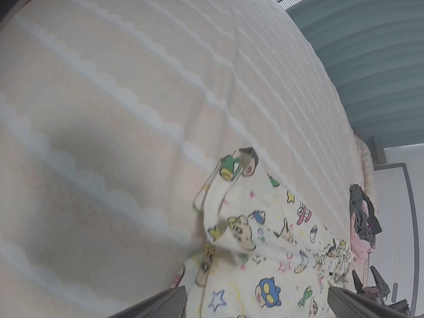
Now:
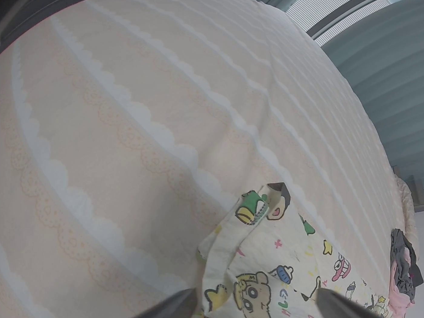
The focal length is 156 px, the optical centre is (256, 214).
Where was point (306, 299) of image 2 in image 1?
[277, 236]
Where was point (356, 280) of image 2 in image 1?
[318, 224]
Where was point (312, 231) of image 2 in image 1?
[277, 184]
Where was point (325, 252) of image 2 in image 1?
[289, 200]
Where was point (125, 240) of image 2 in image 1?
[140, 204]
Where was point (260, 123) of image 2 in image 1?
[228, 97]
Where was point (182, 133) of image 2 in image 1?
[167, 113]
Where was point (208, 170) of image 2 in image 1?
[192, 142]
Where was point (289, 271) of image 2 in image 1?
[262, 214]
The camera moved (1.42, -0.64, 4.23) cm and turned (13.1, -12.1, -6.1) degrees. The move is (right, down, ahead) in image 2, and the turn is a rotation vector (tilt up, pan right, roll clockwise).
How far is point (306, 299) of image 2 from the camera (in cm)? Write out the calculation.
Match in image 1: (277, 236)
Lens distortion: too large to triangulate
Depth by eye ≈ 14.1 cm
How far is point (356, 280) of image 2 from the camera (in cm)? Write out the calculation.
Match in image 1: (318, 224)
Lens distortion: too large to triangulate
Depth by eye ≈ 23.7 cm
